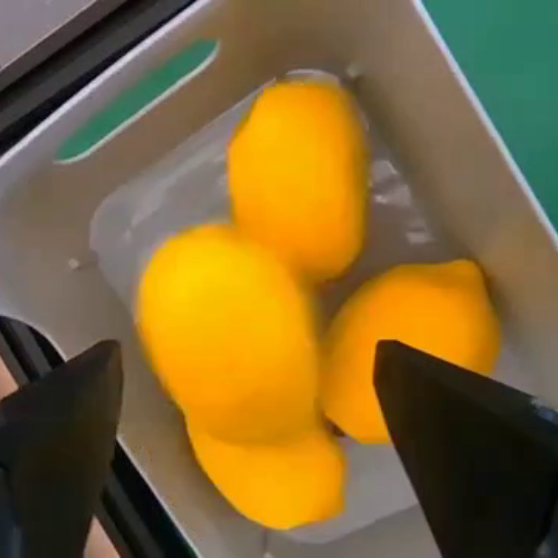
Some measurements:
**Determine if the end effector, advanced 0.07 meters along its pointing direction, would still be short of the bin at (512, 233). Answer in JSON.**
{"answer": false}

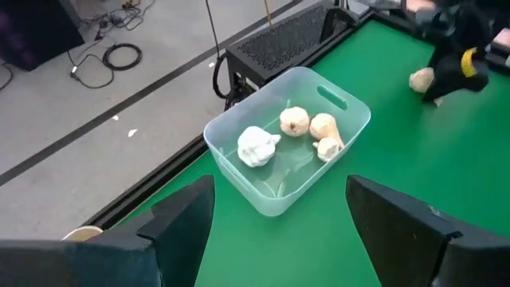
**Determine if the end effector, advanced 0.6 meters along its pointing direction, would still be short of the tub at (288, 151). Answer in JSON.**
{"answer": false}

